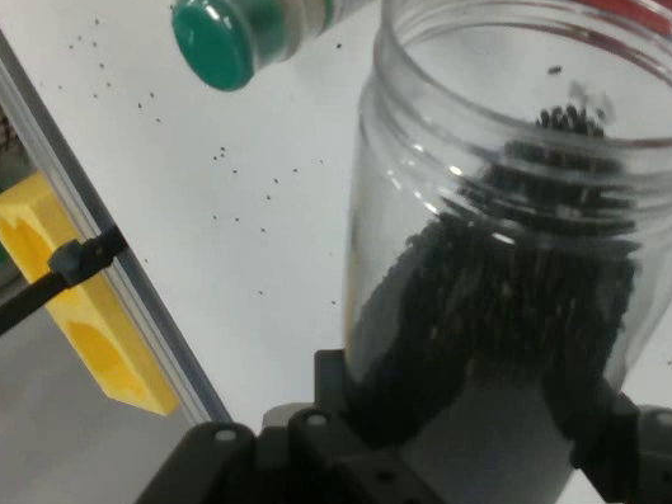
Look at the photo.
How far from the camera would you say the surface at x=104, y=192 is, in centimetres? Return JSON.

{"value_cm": 62.8}

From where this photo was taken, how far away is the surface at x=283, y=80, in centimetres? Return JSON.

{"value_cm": 41.2}

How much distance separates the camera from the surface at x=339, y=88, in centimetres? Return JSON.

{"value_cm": 38.9}

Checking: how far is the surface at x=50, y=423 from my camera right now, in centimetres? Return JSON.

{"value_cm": 144.2}

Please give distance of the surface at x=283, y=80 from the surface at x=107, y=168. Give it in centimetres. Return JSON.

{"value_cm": 24.2}

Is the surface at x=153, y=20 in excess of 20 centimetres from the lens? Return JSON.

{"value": true}

